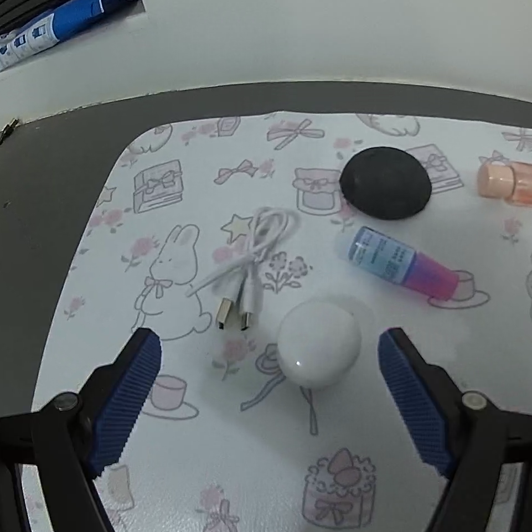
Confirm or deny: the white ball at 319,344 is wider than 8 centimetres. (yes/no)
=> No
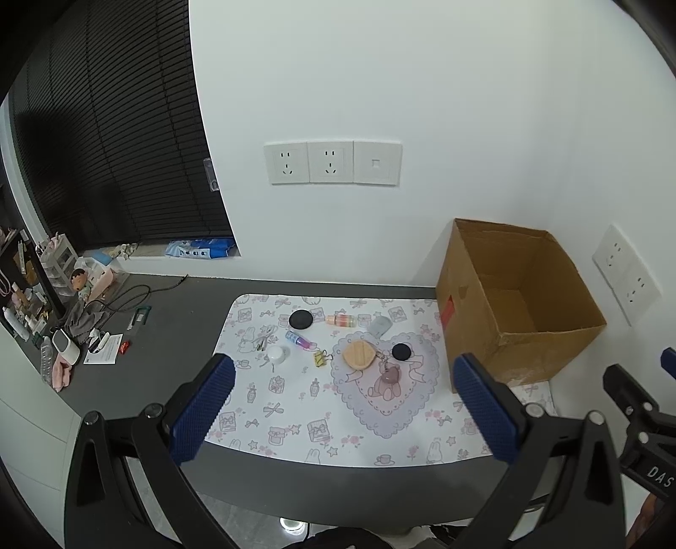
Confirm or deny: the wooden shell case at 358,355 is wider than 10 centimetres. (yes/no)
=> No
